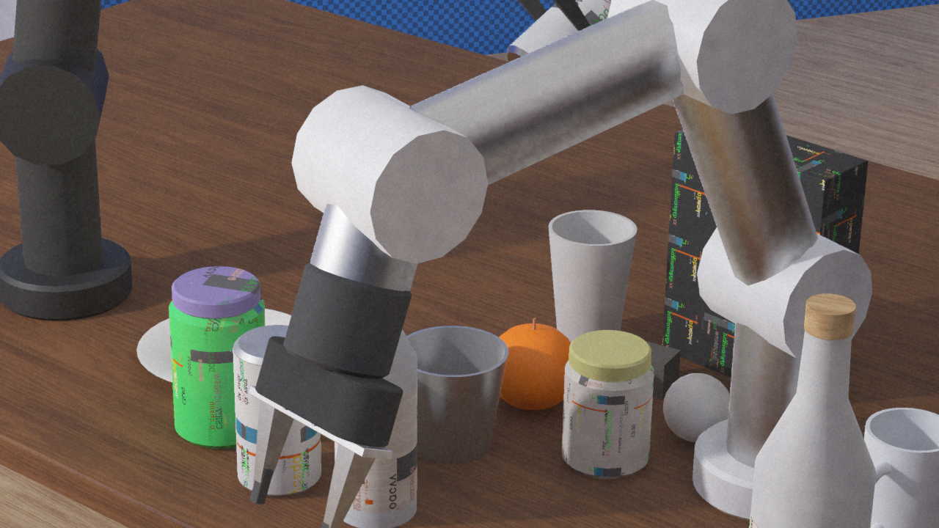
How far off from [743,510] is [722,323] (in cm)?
24.9

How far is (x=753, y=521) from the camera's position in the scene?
134.0 cm

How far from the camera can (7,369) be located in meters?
1.833

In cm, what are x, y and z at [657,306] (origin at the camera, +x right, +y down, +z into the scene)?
(17.6, 4.0, 196.5)

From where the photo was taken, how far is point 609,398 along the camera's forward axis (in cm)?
164.0

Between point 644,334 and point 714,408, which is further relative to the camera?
point 644,334

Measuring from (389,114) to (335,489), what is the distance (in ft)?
0.800

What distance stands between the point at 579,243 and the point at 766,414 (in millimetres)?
286

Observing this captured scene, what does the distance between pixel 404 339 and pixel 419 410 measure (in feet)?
0.416

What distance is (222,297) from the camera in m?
1.663

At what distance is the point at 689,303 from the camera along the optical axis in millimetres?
1844

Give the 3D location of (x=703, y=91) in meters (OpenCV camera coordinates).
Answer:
(0.156, -0.115, 1.405)

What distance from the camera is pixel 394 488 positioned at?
5.226 feet

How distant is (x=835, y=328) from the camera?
1272 mm

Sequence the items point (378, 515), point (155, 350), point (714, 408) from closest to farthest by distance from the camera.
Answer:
1. point (378, 515)
2. point (714, 408)
3. point (155, 350)

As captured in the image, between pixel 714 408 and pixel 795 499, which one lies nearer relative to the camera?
pixel 795 499

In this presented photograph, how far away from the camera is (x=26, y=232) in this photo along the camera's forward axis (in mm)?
1922

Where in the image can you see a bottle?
(817, 436)
